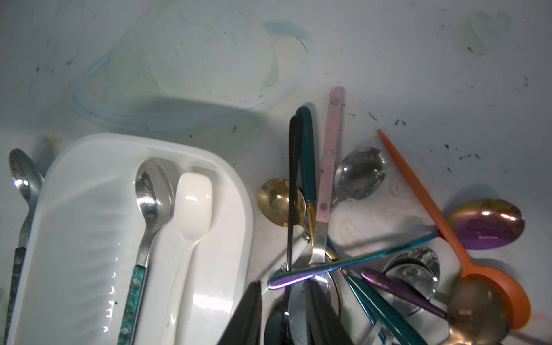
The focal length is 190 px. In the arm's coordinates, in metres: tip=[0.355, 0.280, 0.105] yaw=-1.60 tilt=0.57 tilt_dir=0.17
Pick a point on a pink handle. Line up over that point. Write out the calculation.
Pink handle: pixel (328, 167)
Spot straight below the gripper: (289, 245)
Gap right in the image ≈ 0.036 m
Gap up in the image ≈ 0.067 m
Image right, in the arm's axes = (cos(yaw), sin(yaw)) = (cos(-1.60), sin(-1.60)) = (-0.029, -1.000)
Image up, in the arm's axes = (-sin(yaw), cos(yaw)) = (1.000, -0.029)
Move = gap right × image right + gap up × image up = 0.036 × (-0.029, -1.000) + 0.067 × (1.000, -0.029) = (0.066, -0.038) m
Goal = tip + move = (0.355, 0.280) + (0.066, -0.038) = (0.421, 0.242) m
Length of the move = √(0.066² + (-0.038)²) = 0.076 m
Lined up before the move (within 0.02 m)? 0.076 ≥ 0.02, so no
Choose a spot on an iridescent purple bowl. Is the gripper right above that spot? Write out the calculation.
Iridescent purple bowl: pixel (487, 224)
Spot straight below the gripper: (289, 245)
Gap right in the image ≈ 0.158 m
Gap up in the image ≈ 0.023 m
Image right, in the arm's axes = (cos(yaw), sin(yaw)) = (cos(-1.60), sin(-1.60)) = (-0.029, -1.000)
Image up, in the arm's axes = (-sin(yaw), cos(yaw)) = (1.000, -0.029)
Move = gap right × image right + gap up × image up = 0.158 × (-0.029, -1.000) + 0.023 × (1.000, -0.029) = (0.018, -0.159) m
Goal = tip + move = (0.355, 0.280) + (0.018, -0.159) = (0.373, 0.121) m
Length of the move = √(0.018² + (-0.159)²) = 0.160 m
Lined up (within 0.02 m)? 0.160 ≥ 0.02, so no
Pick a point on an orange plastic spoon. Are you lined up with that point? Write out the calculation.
Orange plastic spoon: pixel (432, 208)
Spot straight below the gripper: (289, 245)
Gap right in the image ≈ 0.126 m
Gap up in the image ≈ 0.033 m
Image right, in the arm's axes = (cos(yaw), sin(yaw)) = (cos(-1.60), sin(-1.60)) = (-0.029, -1.000)
Image up, in the arm's axes = (-sin(yaw), cos(yaw)) = (1.000, -0.029)
Move = gap right × image right + gap up × image up = 0.126 × (-0.029, -1.000) + 0.033 × (1.000, -0.029) = (0.029, -0.127) m
Goal = tip + move = (0.355, 0.280) + (0.029, -0.127) = (0.384, 0.153) m
Length of the move = √(0.029² + (-0.127)²) = 0.130 m
Lined up (within 0.02 m)? 0.130 ≥ 0.02, so no
